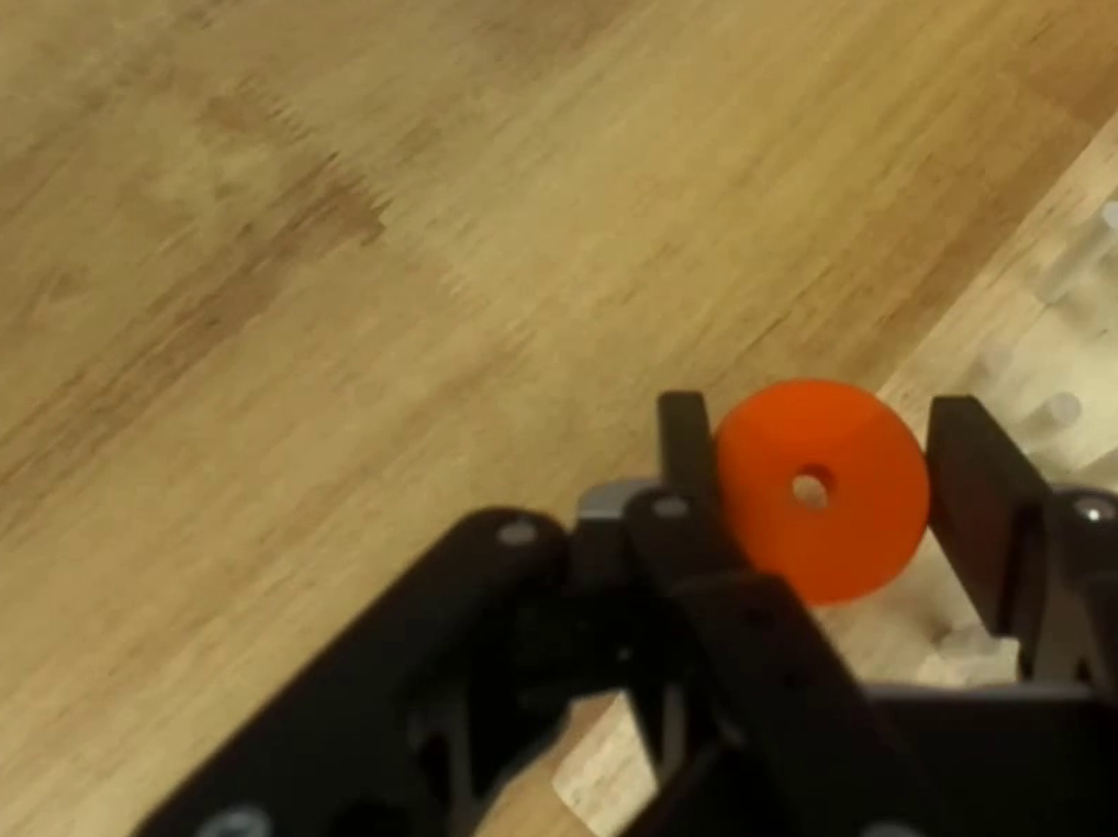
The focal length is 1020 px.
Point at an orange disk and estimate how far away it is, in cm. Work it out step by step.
Location: (836, 548)
Endpoints: (802, 380), (850, 601)
Span in pixels = √((850 − 802)² + (601 − 380)²) = 226 px
True span ≈ 3.7 cm
Depth = focal length × true span ÷ span in pixels = 1020 × 3.7 ÷ 226 = 16.7 cm
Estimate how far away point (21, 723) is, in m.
0.200
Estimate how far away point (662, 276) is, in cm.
23.4
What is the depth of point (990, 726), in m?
0.092
